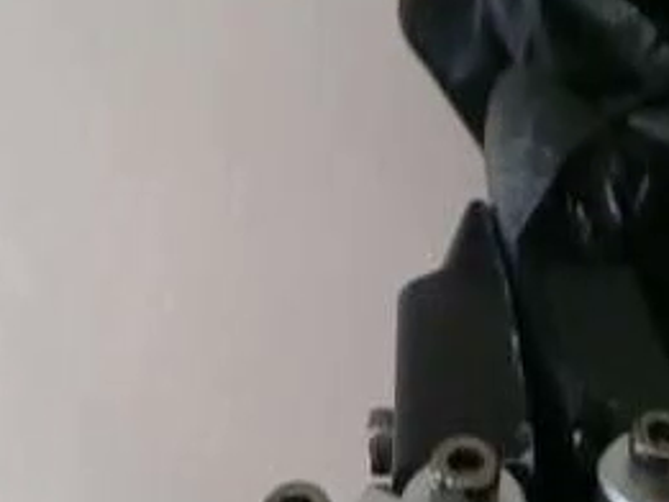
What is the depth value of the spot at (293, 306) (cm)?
29.7 cm

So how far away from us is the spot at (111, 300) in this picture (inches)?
14.7 in

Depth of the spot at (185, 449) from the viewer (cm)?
37.1 cm

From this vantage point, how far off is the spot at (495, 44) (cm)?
14.5 cm

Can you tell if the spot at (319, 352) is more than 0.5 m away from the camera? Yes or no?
No

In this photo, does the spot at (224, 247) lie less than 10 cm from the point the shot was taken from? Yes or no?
No

